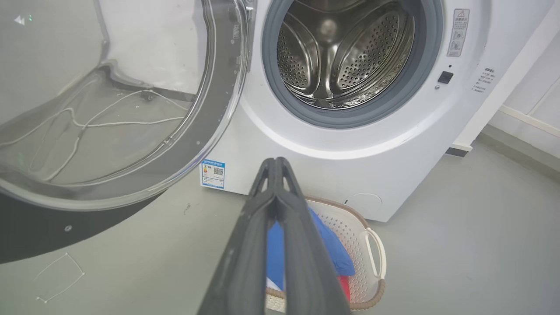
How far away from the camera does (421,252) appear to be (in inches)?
25.87

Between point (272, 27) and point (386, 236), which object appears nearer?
point (272, 27)

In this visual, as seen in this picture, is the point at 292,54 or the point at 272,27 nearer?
the point at 272,27

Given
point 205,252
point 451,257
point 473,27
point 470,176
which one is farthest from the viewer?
point 470,176

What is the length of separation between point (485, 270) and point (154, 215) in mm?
1032

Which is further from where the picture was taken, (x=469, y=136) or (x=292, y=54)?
(x=469, y=136)

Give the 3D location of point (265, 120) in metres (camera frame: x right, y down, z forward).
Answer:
(-0.034, -0.074, 0.528)

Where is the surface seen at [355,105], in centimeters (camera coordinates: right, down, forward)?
(18.3, -10.8, 50.9)

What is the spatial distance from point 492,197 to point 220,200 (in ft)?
3.946

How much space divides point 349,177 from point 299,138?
18.1cm

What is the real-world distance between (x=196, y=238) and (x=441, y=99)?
68.0 centimetres

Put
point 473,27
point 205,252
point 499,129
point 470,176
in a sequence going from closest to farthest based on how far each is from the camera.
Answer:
point 473,27 < point 205,252 < point 470,176 < point 499,129

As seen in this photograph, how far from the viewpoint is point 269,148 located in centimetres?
55.4

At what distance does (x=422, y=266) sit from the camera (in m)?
0.620

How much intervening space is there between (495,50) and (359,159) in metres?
0.334

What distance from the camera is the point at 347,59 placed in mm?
752

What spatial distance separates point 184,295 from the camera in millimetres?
461

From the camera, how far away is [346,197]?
2.087ft

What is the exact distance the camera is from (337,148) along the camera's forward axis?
552mm

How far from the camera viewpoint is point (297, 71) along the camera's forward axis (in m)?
0.814

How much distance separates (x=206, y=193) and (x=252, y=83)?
0.401 meters

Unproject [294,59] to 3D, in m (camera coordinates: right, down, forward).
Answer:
(0.058, -0.339, 0.791)

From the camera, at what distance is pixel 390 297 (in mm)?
534
